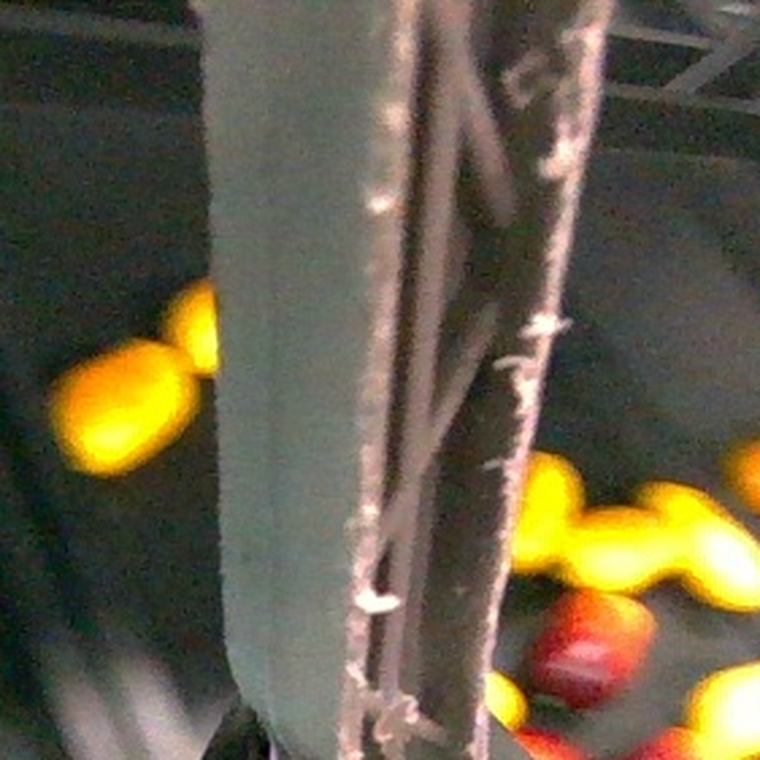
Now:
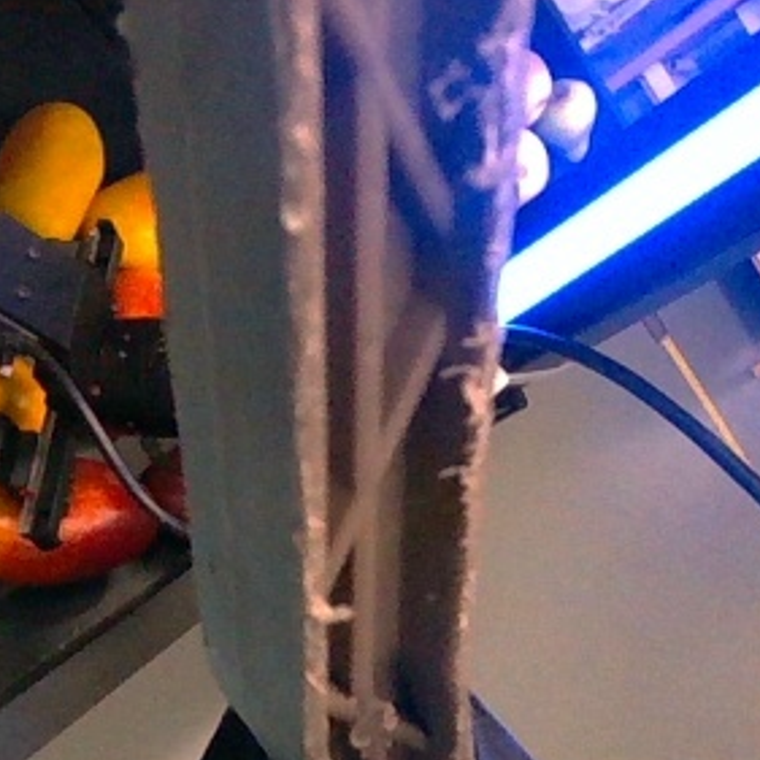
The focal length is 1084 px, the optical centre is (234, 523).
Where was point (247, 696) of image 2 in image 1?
on the gripper
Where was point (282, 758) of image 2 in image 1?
on the gripper
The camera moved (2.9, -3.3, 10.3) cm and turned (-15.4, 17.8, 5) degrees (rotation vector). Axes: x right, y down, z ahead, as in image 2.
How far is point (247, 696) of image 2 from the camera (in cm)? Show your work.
Same point in image 1: it moves with the camera, so can't triangulate
Depth ≈ 7.4 cm
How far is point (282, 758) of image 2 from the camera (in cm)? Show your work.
Same point in image 1: it moves with the camera, so can't triangulate
Depth ≈ 7.3 cm
